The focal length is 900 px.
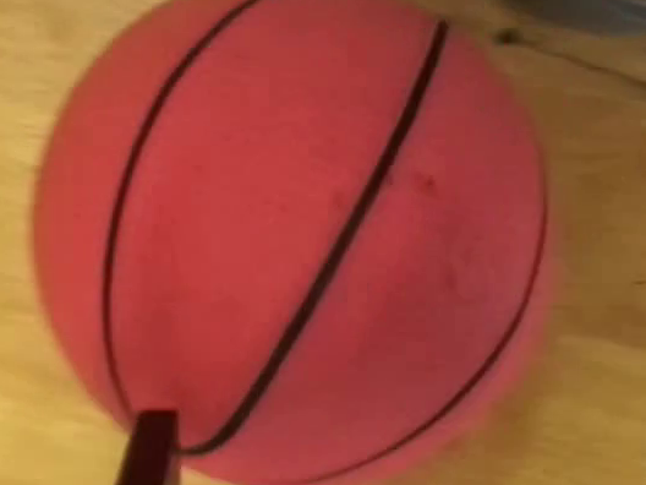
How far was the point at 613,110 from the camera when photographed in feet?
0.893

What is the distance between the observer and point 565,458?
291 millimetres

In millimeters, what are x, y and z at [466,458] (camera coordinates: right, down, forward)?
(46, 70, 290)

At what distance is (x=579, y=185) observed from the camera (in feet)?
0.905

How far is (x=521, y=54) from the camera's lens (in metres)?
0.269

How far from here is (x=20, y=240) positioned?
27.4cm

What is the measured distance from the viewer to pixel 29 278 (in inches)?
10.89

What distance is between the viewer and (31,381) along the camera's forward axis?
28.3 centimetres

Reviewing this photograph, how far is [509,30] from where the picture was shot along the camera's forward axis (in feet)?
0.877

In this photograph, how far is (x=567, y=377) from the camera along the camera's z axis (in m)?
0.286

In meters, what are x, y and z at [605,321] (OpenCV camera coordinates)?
(0.087, 0.025, 0.283)
